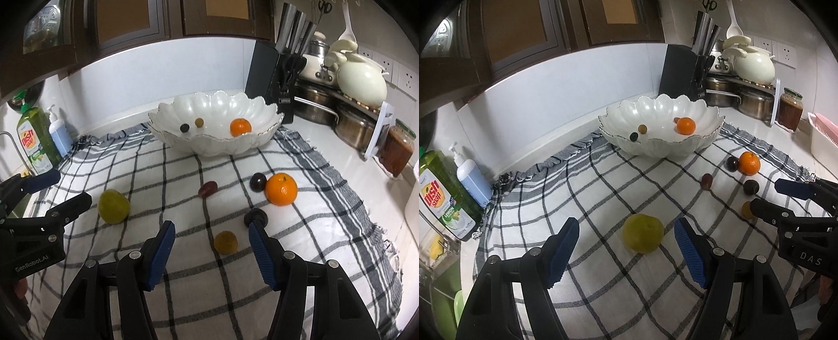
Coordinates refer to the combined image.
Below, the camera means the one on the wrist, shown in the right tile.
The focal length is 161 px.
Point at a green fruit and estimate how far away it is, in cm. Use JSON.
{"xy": [643, 236], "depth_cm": 16.1}
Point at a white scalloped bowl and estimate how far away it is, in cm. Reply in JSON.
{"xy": [706, 142], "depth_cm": 26.4}
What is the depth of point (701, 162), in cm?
28.4
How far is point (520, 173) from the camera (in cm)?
32.1
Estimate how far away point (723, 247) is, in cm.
16.2
